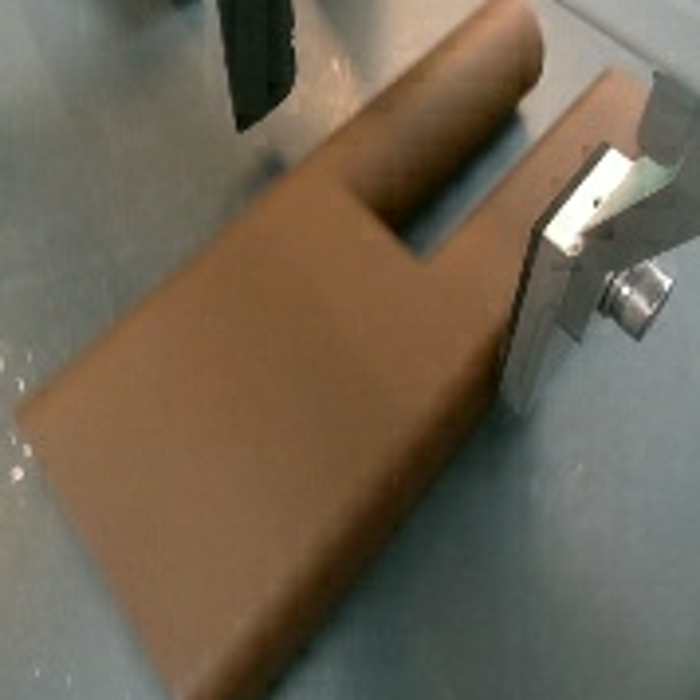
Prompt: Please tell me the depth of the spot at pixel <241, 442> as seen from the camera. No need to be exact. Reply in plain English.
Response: Looks like 12 centimeters.

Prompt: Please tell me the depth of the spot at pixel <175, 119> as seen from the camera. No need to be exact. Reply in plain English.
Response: Looks like 18 centimeters.

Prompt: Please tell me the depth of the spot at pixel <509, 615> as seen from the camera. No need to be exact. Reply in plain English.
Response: Looks like 12 centimeters.

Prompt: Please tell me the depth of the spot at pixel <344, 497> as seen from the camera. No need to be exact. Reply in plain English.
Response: Looks like 11 centimeters.

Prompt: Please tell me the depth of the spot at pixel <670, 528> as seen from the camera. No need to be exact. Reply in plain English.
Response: Looks like 13 centimeters.

